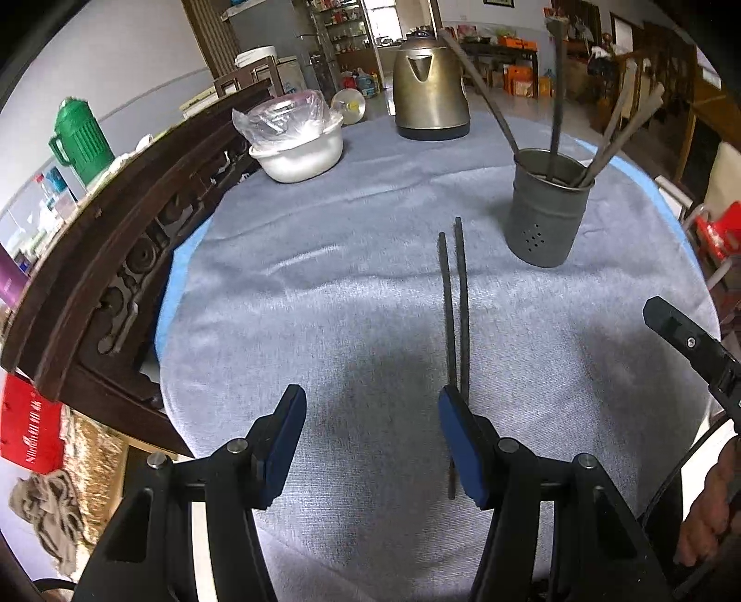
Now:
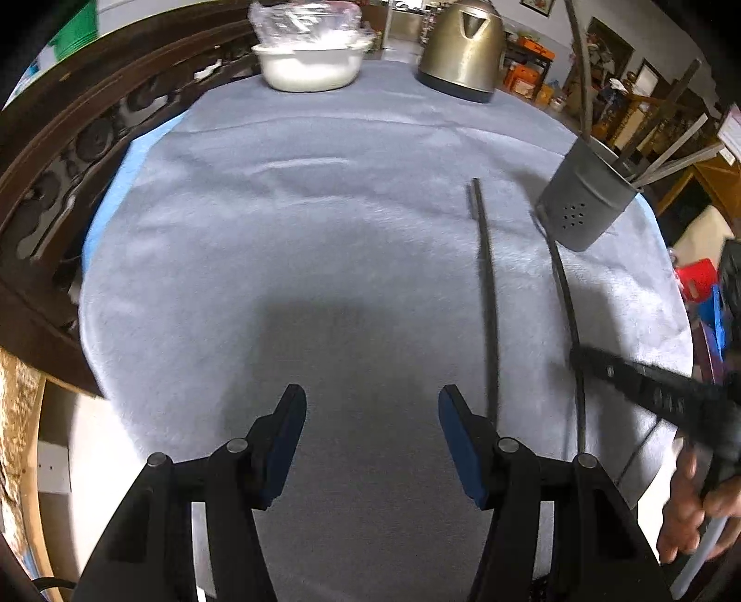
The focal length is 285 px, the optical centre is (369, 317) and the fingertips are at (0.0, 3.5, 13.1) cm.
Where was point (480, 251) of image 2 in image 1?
[445, 301]
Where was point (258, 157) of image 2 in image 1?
[270, 259]
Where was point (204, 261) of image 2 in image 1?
[244, 348]
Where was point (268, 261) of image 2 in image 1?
[286, 343]
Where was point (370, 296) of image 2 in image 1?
[358, 358]
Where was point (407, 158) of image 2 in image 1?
[384, 229]
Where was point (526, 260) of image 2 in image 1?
[491, 295]
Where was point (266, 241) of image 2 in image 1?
[283, 328]
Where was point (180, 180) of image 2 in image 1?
[218, 287]
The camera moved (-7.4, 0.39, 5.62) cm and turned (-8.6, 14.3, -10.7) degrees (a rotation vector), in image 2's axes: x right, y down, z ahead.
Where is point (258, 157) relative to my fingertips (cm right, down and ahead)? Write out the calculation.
Same point in image 1: (270, 259)
Lens distortion: too large to triangulate
Estimated depth ~ 22.8 cm
Right of the camera ~ -10.8 cm
Down from the camera ~ -15.5 cm
Offset = (right, down, depth) - fingertips = (-10.8, -15.5, 22.8) - (0.0, 3.5, 13.1) = (-10.8, -19.0, 9.7) cm
Would closing now pinch that exact spot? no
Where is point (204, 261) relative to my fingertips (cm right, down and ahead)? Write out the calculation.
Same point in image 1: (244, 348)
Lens distortion: too large to triangulate
Estimated depth ~ 17.3 cm
Right of the camera ~ -11.6 cm
Down from the camera ~ -4.0 cm
Offset = (right, down, depth) - fingertips = (-11.6, -4.0, 17.3) - (0.0, 3.5, 13.1) = (-11.6, -7.5, 4.2) cm
Would closing now pinch that exact spot? no
